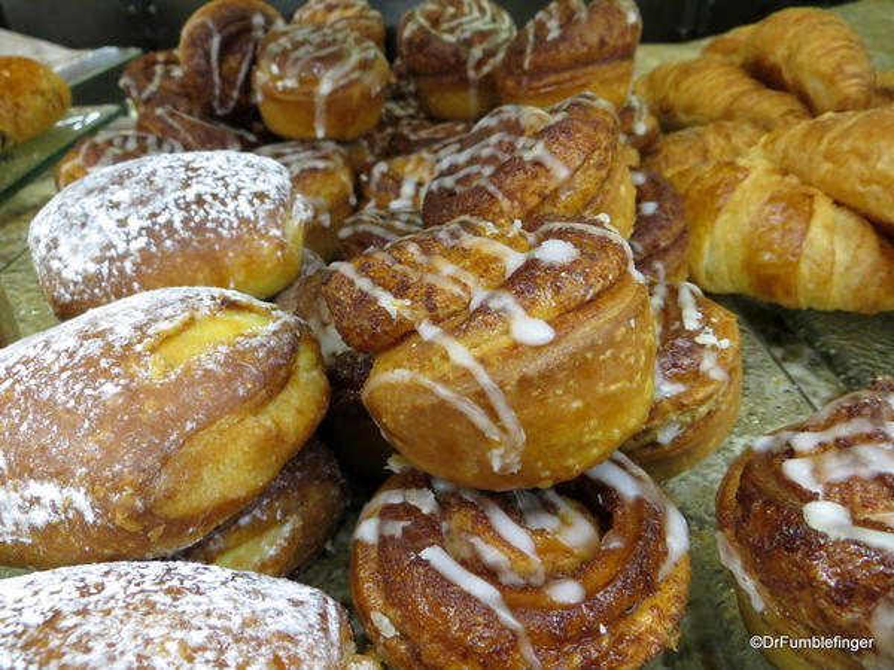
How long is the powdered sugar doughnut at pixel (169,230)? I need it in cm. 9.4
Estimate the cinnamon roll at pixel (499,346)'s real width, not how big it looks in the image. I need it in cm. 8.6
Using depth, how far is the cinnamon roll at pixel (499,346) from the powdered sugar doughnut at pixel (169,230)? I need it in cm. 13.8
